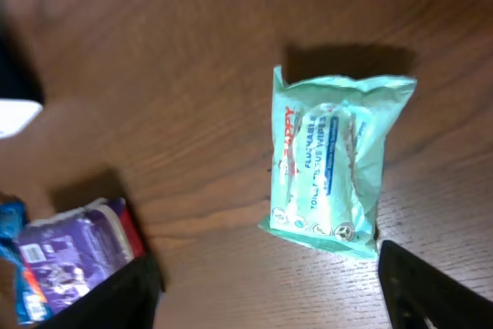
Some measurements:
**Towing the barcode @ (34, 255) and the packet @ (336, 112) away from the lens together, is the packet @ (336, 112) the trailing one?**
yes

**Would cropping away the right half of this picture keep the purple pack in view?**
yes

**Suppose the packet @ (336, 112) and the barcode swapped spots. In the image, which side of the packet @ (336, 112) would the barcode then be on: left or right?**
right

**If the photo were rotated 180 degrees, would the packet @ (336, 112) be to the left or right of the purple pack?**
left

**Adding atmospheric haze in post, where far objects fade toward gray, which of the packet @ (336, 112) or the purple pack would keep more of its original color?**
the packet

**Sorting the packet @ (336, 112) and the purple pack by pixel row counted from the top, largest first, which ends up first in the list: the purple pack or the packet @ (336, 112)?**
the purple pack

